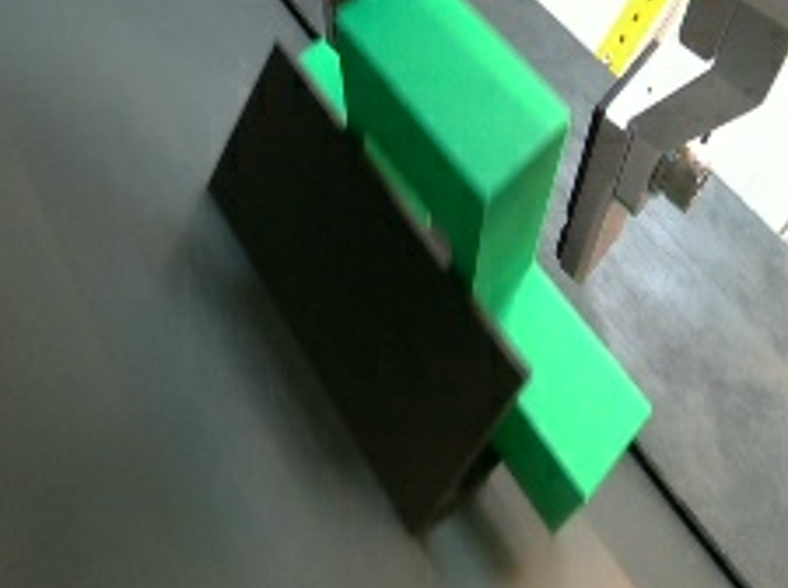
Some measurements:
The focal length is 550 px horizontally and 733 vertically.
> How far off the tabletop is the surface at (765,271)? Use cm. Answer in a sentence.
Its height is 12.1cm.
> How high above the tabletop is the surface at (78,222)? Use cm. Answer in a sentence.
It's 0.0cm up.
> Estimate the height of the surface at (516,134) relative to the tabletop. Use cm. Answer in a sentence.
Its height is 8.2cm.
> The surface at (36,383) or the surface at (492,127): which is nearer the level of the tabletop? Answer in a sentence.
It's the surface at (36,383).
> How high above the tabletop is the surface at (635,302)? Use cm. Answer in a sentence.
Its height is 5.1cm.
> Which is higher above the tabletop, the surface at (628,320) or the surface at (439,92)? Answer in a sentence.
It's the surface at (439,92).
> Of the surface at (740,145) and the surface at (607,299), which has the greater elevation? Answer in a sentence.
It's the surface at (740,145).
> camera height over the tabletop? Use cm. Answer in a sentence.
The camera is at 9.0cm.
